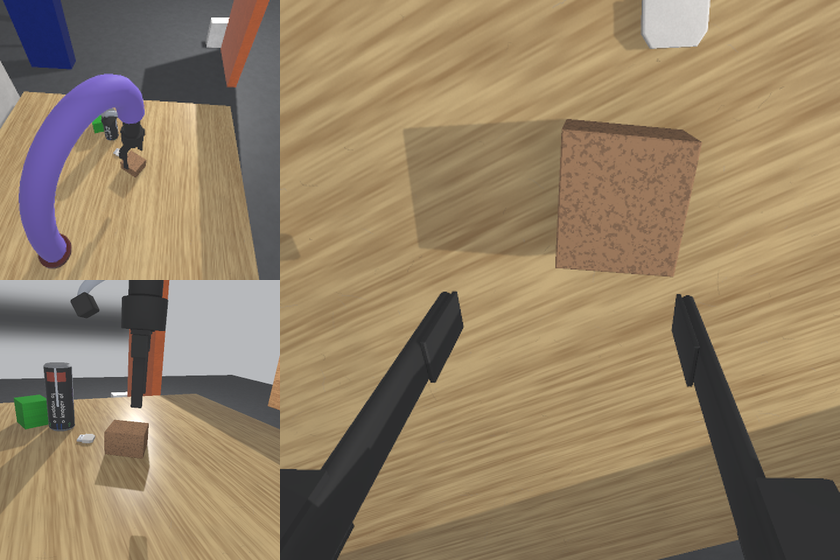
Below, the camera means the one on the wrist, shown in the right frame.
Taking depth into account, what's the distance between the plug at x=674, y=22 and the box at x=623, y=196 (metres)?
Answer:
About 0.082 m apart.
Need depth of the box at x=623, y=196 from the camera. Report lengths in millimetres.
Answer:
Its depth is about 176 mm.
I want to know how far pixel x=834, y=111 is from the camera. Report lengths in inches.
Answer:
Approximately 7.4 in.
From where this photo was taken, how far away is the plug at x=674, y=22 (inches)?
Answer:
I'd estimate 6.8 in.
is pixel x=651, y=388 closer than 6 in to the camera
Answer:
No
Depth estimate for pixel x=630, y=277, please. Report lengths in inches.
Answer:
Pixel x=630, y=277 sits about 9.6 in away.
